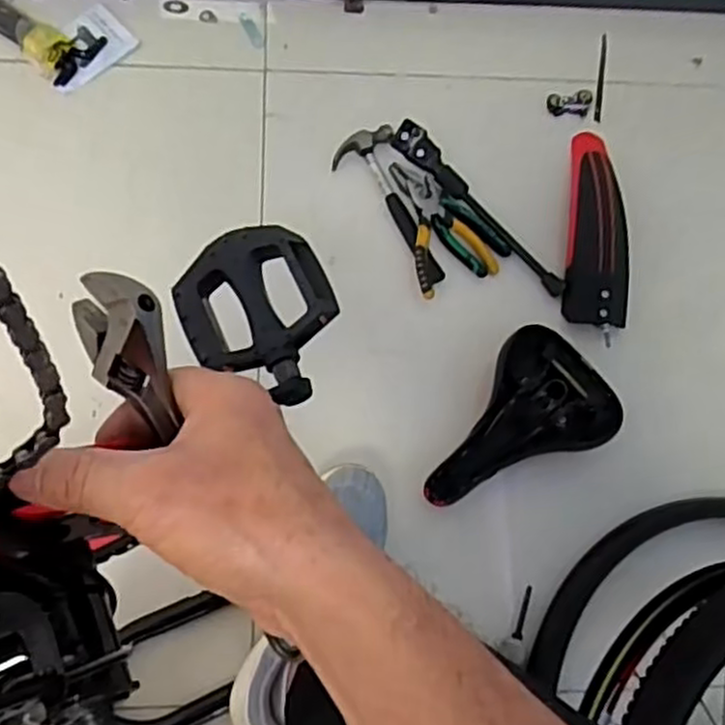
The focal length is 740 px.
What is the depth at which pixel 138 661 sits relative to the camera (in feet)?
2.497

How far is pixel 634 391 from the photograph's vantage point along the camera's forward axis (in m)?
0.872

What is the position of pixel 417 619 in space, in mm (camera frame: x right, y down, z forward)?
(19, 87, 250)

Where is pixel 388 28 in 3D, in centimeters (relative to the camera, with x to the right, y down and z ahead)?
(3.5, -45.8, 100.9)

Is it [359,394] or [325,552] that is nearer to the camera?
[325,552]

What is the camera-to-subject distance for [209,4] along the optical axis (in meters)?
1.015

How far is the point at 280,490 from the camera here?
0.872ft

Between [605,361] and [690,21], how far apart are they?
54.8 centimetres

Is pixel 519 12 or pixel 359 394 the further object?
pixel 519 12

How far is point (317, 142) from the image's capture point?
95.7 centimetres

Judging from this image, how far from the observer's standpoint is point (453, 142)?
3.230 ft

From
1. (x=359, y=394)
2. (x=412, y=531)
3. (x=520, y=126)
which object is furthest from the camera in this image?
(x=520, y=126)

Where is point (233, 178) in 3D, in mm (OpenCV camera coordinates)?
(-166, -238, 949)

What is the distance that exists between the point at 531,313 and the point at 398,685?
0.724 m

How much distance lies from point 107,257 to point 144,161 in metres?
0.142

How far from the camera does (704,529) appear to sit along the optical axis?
83.4 cm

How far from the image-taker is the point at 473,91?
3.259ft

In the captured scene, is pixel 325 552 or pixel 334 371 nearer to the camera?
pixel 325 552

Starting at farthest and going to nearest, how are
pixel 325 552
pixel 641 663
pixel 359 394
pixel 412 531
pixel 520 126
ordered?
pixel 520 126 > pixel 359 394 > pixel 412 531 > pixel 641 663 > pixel 325 552

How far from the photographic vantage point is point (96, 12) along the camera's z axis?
98.5 cm

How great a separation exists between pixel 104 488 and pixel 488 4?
98.5 centimetres

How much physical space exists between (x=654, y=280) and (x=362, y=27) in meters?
0.521

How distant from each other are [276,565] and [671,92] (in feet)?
3.168
